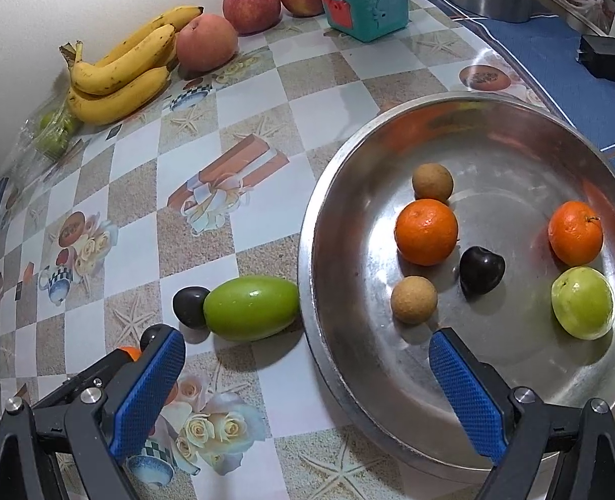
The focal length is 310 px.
Estimate how far the plum at x=482, y=270 lies from the spot at pixel x=449, y=296 in the physical scene.
[A] 53 mm
[B] 28 mm
[C] 101 mm
[D] 194 mm
Answer: B
How far apart are the steel bowl at x=321, y=301 and the spot at pixel x=384, y=377 in real space, point to point?
[A] 109 mm
[B] 27 mm
[C] 54 mm
[D] 218 mm
Answer: C
Q: distance between the spot at pixel x=167, y=357 and the spot at pixel x=263, y=396?
[A] 156 mm
[B] 269 mm
[C] 91 mm
[D] 53 mm
Answer: C
Is the steel bowl at x=321, y=301 nearer to the camera than the spot at pixel x=296, y=189, or the other way round?
[A] the steel bowl at x=321, y=301
[B] the spot at pixel x=296, y=189
Answer: A
quick q: the plum at x=482, y=270 farther from cam than the spot at pixel x=263, y=396?
[A] No
[B] Yes
Answer: A
Estimate the distance from the camera to the spot at pixel x=238, y=486.
[A] 417 mm
[B] 249 mm
[C] 148 mm
Answer: C
